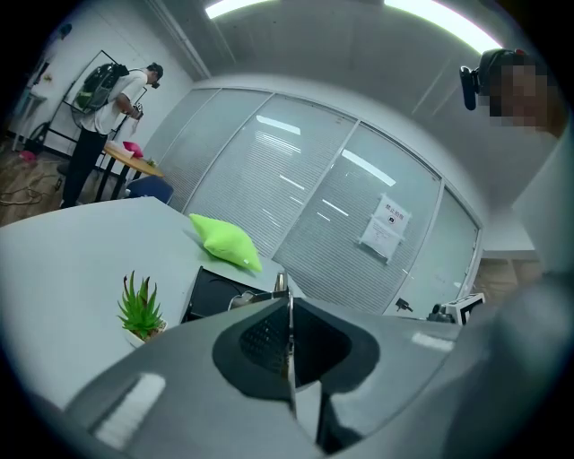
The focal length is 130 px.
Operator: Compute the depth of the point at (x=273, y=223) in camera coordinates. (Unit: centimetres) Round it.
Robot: 110 cm
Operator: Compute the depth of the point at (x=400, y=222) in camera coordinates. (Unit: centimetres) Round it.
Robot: 95 cm
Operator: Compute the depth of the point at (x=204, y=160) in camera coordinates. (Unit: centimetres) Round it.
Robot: 127 cm
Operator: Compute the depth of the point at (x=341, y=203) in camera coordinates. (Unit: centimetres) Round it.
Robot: 104 cm
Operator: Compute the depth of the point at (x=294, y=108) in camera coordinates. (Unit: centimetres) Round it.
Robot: 118 cm
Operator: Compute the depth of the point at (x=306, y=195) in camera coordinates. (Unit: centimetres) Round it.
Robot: 108 cm
